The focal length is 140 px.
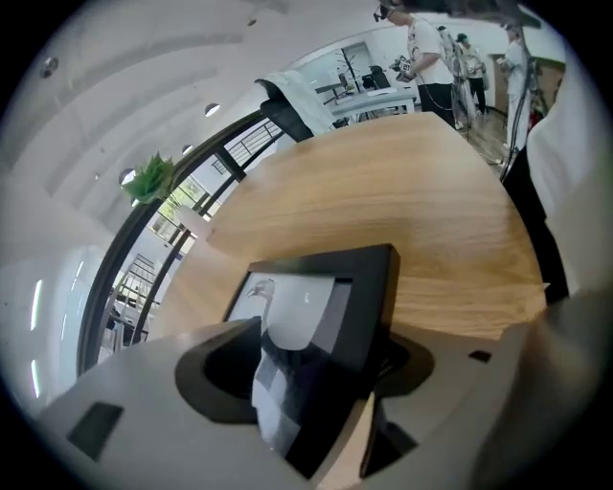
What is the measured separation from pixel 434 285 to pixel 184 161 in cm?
83.9

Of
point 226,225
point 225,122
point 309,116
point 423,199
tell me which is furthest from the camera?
point 225,122

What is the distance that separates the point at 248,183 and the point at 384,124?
20.60 inches

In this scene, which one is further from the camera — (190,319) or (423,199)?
(190,319)

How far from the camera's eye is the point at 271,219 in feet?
0.907

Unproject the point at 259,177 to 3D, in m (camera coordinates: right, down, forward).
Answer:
(-0.186, -0.264, 0.512)

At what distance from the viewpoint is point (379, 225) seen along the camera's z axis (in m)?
0.159

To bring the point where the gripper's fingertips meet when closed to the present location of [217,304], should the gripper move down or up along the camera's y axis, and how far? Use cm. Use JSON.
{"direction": "down", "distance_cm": 4.6}

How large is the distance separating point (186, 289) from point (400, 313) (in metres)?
0.435

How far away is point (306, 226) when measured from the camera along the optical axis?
217mm

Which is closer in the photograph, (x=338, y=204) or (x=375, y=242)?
(x=375, y=242)

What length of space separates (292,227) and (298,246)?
4.6 cm

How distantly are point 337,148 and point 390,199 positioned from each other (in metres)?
0.265

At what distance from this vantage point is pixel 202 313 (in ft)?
0.711

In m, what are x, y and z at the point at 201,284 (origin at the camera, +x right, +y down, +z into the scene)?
(-0.231, 0.085, 0.270)

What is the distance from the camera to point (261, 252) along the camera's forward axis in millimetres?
233

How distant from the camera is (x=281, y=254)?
0.208m

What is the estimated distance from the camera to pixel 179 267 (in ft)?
1.343

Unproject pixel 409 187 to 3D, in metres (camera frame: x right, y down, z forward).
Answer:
(0.141, -0.081, 0.167)

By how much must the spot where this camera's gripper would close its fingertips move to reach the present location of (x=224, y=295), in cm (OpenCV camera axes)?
(-14.6, 2.9, 10.6)

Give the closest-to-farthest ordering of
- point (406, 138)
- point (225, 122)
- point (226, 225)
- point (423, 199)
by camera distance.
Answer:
point (423, 199)
point (406, 138)
point (226, 225)
point (225, 122)

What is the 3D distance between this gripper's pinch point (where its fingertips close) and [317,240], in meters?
0.101

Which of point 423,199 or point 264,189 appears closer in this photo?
point 423,199

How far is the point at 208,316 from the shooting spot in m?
0.206

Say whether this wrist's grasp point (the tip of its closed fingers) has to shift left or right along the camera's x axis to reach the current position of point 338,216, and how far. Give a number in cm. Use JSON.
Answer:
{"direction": "right", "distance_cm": 3.6}

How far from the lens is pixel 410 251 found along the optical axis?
0.411 ft

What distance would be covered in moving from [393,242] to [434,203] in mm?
78
